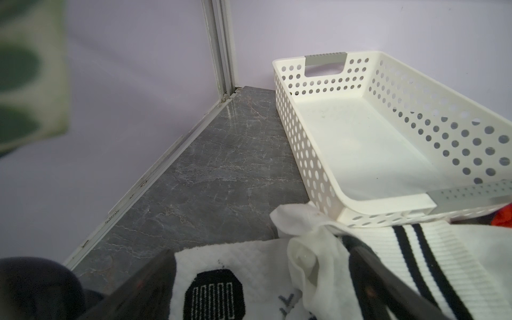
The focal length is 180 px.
Q1. For the white basket at (313, 171) to end up at the black-striped white sock at (443, 248), does it shift right or left?
A1. right

Q2. Will moving the gripper forward by 0.06 meters undershoot the white basket at (313, 171) at the fingertips?
A2. yes

Q3. As seen in the frame, should the white basket at (313, 171) be carried up or down to reach the black-striped white sock at (443, 248)?
A3. down

Q4. Is the gripper's fingertip position short of the black-striped white sock at (443, 248) after moving 0.1 meters forward?
A4. no

